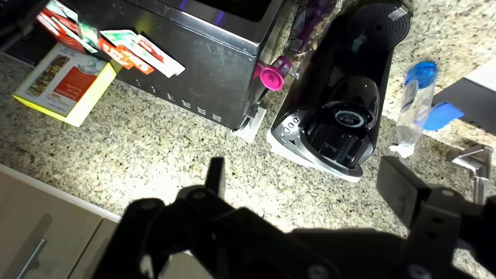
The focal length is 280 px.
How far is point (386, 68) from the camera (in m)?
0.614
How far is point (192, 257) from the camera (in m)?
0.647
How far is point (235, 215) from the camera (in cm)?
9.5
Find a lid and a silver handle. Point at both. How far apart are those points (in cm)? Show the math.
Lid: at (422, 73), depth ≈ 65.6 cm
Silver handle: at (38, 246), depth ≈ 61.9 cm
Offset in the image plane ≈ 94.0 cm
Depth offset = 65.6 - 61.9 = 3.7 cm
Straight-line distance = √(offset in the image plane² + depth offset²) = √(94.0² + 3.7²) = 94.1 cm
